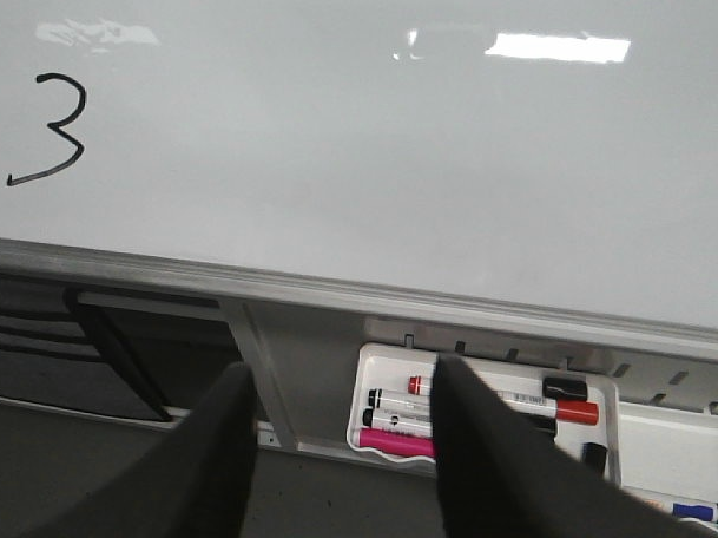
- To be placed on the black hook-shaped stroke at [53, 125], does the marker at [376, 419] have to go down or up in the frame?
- up
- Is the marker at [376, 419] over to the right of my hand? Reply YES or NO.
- YES
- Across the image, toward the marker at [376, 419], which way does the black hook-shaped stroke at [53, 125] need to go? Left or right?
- right
